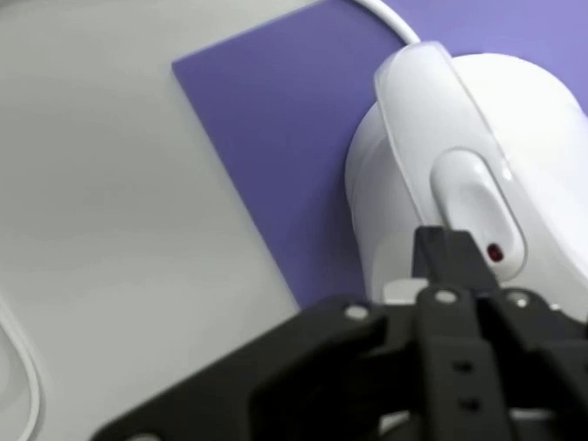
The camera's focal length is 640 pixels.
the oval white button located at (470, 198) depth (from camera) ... 174 mm
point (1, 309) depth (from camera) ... 412 mm
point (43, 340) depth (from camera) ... 429 mm
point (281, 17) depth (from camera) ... 307 mm
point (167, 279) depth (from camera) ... 400 mm
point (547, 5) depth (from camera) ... 301 mm
